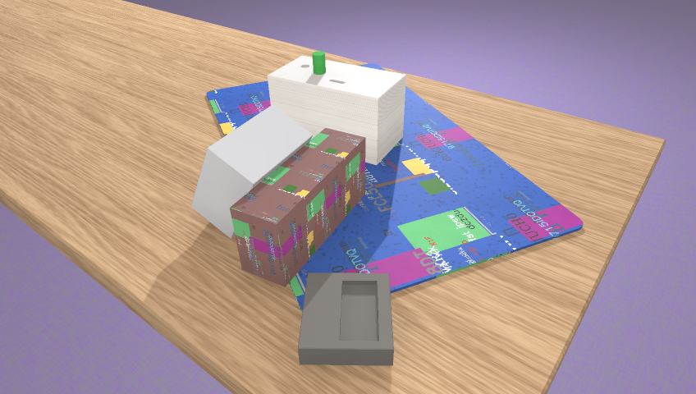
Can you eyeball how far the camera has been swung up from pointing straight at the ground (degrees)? 54°.
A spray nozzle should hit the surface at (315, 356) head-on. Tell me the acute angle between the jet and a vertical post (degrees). 90°.
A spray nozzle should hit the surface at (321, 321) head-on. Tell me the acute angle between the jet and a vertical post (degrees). 0°.
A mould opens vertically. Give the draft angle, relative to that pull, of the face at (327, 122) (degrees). 0°.
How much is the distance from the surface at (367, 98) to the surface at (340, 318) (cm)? 23.3 cm.
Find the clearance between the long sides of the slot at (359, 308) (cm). 2.5 cm.
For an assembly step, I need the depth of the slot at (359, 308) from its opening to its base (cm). 0.4 cm.
